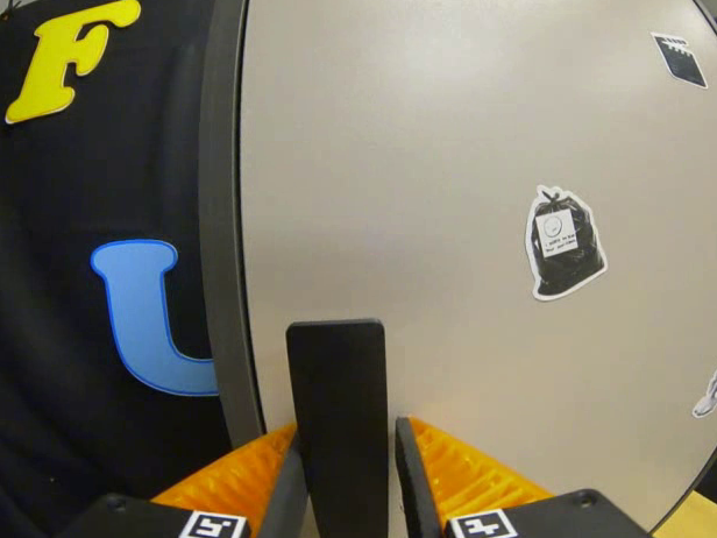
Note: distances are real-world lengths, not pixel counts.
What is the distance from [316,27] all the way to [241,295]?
5.28 inches

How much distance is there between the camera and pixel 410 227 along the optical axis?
0.464 feet

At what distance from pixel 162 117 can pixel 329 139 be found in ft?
1.682

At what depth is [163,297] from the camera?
1.654ft

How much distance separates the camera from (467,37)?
13.4 cm

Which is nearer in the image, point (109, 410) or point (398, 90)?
point (398, 90)

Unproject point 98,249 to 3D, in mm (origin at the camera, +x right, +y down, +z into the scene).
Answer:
(-393, -30, 480)

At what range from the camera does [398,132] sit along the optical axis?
0.138 m

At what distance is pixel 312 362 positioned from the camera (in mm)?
121

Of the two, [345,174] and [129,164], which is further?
[129,164]

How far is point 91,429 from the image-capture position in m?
0.478

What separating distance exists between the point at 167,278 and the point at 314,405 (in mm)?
468

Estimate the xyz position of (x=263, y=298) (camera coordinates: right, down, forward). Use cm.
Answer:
(-3.6, 1.3, 14.3)

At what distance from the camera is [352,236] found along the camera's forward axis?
0.142 meters

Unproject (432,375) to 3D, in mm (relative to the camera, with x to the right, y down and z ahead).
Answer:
(29, 49, 145)

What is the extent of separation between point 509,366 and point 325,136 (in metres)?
0.130

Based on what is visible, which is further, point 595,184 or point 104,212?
point 104,212

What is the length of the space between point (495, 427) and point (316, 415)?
84mm

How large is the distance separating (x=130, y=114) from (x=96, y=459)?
0.687 m

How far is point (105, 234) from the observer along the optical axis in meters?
0.484

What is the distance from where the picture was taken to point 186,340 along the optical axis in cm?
51.3
